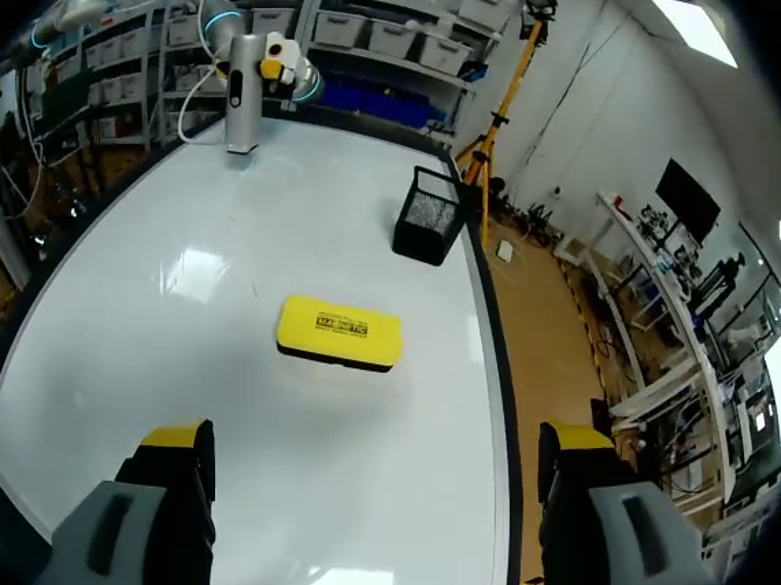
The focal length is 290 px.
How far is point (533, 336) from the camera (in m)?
1.506
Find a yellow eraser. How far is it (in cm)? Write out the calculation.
Position in the image: (319, 329)
Edge pixels: (280, 321), (401, 347)
Apparent span = √((401 − 280)² + (347 − 321)²) = 124 px
Real span ≈ 11.1 cm
Distance = focal length × real span / apparent span = 290 × 11.1 / 124 = 26.0 cm
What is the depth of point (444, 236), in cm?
34.6
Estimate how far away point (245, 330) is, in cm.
25.0
